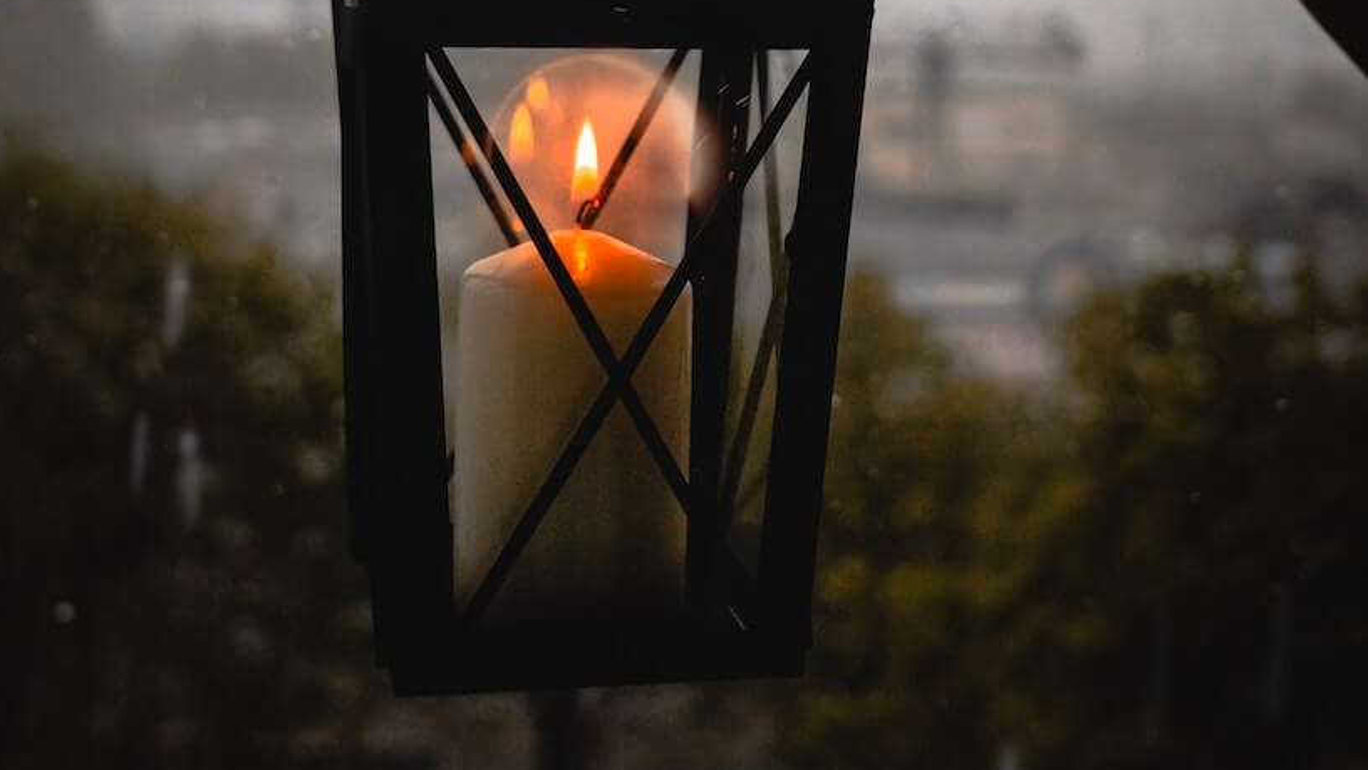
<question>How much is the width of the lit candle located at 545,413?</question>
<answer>approximately 5 cm</answer>
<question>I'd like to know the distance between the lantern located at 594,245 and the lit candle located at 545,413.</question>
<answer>approximately 4 cm</answer>
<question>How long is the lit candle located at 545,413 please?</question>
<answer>approximately 11 cm</answer>
